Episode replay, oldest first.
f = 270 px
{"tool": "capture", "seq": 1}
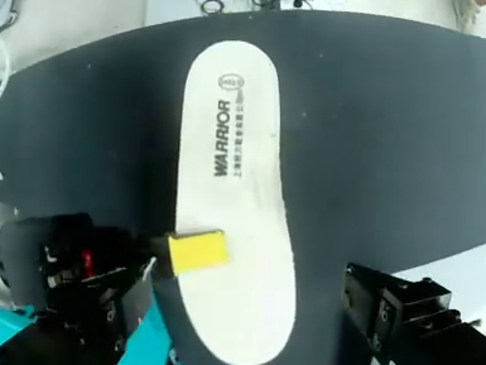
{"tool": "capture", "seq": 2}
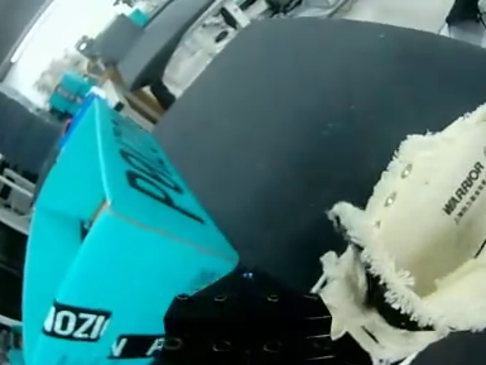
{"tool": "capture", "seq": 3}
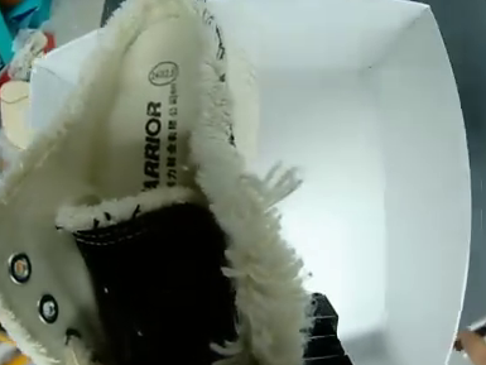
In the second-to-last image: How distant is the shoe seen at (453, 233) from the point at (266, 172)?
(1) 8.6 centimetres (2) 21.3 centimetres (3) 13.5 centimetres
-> (2) 21.3 centimetres
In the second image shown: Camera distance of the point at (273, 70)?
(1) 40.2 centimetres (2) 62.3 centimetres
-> (1) 40.2 centimetres
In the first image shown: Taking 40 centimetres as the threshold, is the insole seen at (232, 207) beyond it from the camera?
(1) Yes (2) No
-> (2) No
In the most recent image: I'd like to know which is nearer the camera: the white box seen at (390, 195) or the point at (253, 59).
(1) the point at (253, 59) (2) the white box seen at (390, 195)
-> (1) the point at (253, 59)
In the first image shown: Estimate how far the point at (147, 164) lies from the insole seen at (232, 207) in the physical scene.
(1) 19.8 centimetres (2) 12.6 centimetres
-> (1) 19.8 centimetres
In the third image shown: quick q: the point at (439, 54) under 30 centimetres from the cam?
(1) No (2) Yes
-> (2) Yes
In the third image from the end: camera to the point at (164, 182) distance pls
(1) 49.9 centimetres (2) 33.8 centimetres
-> (2) 33.8 centimetres
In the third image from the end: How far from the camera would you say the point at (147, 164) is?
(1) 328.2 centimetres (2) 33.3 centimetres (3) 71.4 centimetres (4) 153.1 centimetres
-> (2) 33.3 centimetres
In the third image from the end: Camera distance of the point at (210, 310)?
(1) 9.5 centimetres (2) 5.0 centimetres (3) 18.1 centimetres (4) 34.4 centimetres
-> (3) 18.1 centimetres
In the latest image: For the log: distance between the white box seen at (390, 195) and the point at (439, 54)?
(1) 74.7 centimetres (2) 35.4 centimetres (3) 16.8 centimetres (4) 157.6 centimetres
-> (3) 16.8 centimetres
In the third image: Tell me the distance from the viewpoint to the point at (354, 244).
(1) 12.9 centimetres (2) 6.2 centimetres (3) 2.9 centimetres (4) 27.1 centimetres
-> (4) 27.1 centimetres
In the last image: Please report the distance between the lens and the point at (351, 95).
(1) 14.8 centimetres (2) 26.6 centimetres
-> (2) 26.6 centimetres
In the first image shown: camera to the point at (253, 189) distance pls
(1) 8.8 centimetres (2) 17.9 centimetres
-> (2) 17.9 centimetres
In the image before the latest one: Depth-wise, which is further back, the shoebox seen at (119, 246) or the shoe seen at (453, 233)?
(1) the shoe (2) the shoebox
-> (2) the shoebox
